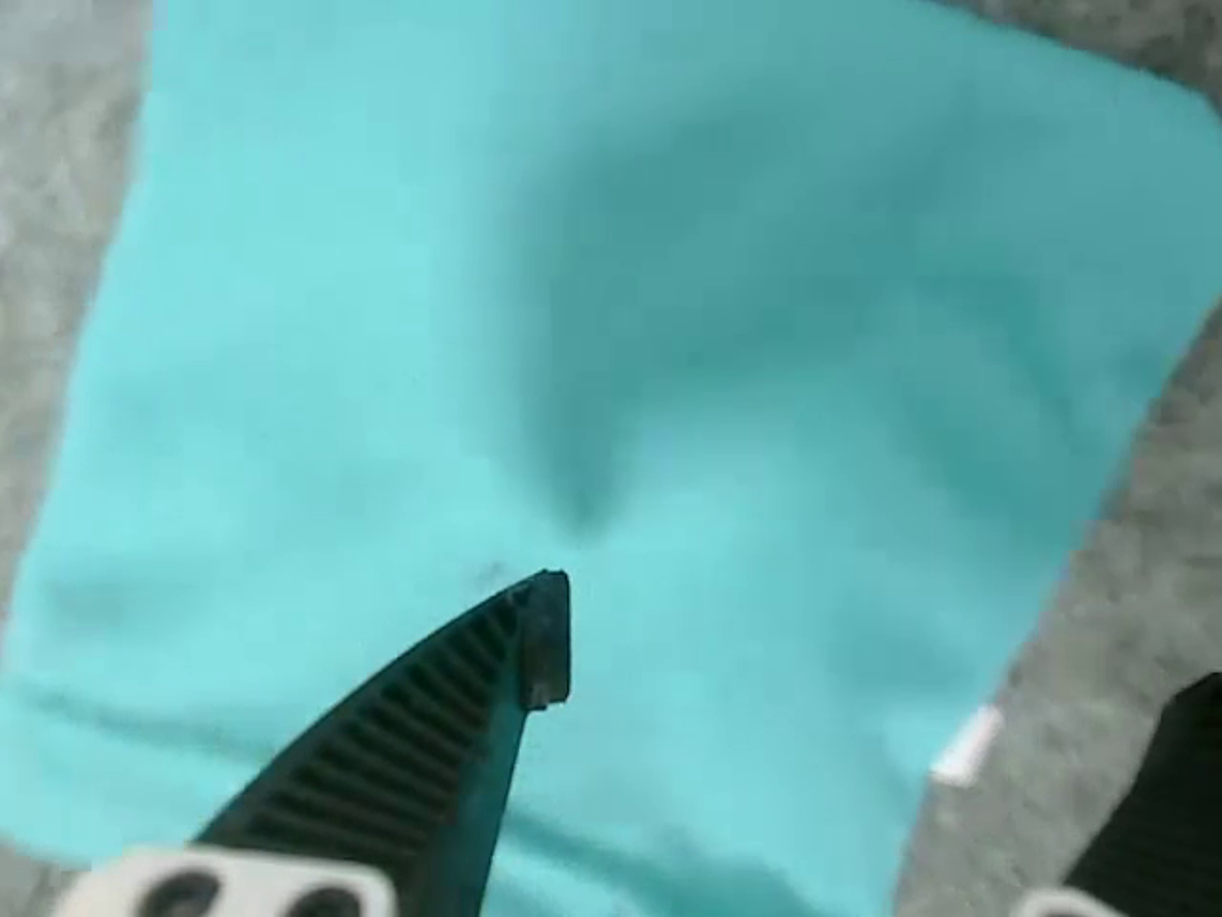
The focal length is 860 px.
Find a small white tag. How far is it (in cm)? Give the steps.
Pixel: (957, 768)
Endpoints: (944, 784), (999, 713)
Span in pixels = √((999 − 944)² + (784 − 713)²) = 90 px
True span ≈ 1.7 cm
Distance = focal length × true span / span in pixels = 860 × 1.7 / 90 = 16.2 cm
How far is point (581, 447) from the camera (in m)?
0.151
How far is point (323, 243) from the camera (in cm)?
14.7
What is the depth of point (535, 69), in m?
0.136
